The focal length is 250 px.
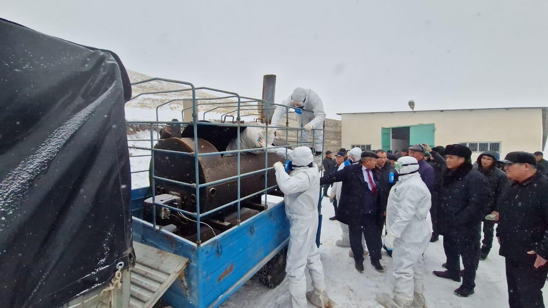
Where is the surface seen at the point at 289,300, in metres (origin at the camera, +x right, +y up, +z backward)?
(0.21, -1.95, -3.29)

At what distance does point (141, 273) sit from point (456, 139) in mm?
17222

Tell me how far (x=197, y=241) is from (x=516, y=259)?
342cm

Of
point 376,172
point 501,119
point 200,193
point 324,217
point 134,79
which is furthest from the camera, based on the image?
point 134,79

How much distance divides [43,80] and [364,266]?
4719mm

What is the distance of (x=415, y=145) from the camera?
4.50 meters

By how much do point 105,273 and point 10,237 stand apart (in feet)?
1.78

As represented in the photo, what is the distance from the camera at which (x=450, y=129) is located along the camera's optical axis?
574 inches

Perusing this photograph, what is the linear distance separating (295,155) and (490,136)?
53.0 feet

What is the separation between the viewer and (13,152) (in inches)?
44.0

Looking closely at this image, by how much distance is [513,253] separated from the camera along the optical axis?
9.05ft

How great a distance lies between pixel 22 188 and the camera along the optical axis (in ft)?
3.73

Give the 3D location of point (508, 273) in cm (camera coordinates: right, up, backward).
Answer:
(274, -140, -289)

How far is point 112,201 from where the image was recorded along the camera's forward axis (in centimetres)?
149

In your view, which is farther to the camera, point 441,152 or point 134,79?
point 134,79

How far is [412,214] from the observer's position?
3166 mm

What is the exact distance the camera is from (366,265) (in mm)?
4363

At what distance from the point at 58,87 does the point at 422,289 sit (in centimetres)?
438

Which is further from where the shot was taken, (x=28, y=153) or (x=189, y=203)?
(x=189, y=203)

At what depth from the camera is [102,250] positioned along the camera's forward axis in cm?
145

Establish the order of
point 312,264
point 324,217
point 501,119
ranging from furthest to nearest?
point 501,119
point 324,217
point 312,264

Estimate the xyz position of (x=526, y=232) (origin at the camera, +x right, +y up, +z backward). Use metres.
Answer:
(2.75, -0.86, -2.70)

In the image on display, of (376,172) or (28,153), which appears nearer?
(28,153)
